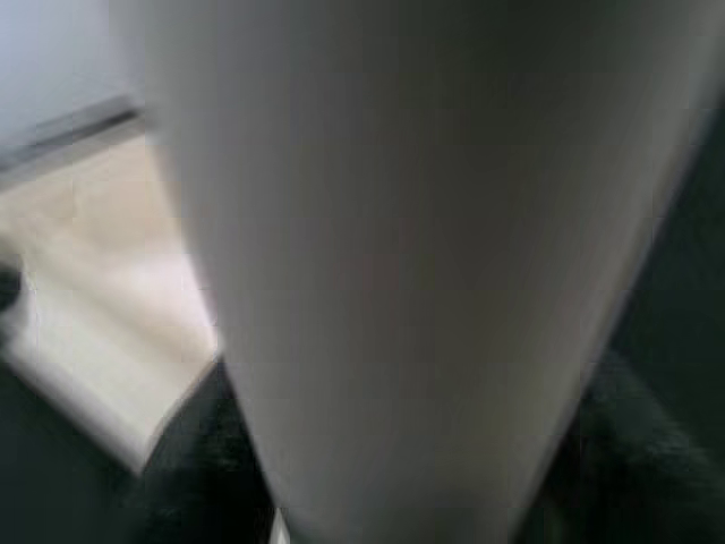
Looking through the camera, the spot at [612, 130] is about 0.043 m away.
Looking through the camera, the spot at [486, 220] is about 0.044 m away.
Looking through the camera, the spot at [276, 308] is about 0.052 m away.
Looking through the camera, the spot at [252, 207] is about 0.046 m away.
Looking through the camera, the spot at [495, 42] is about 0.037 m away.
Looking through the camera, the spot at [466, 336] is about 0.051 m away.
